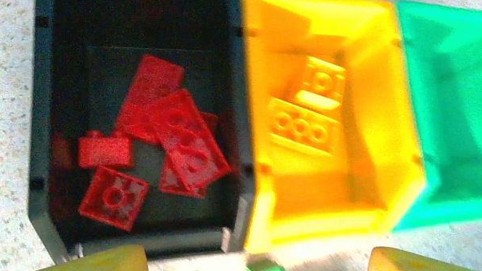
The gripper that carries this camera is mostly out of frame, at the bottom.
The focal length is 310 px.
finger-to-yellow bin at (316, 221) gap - 14.5 cm
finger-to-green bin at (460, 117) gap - 30.3 cm
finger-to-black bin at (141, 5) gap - 18.5 cm
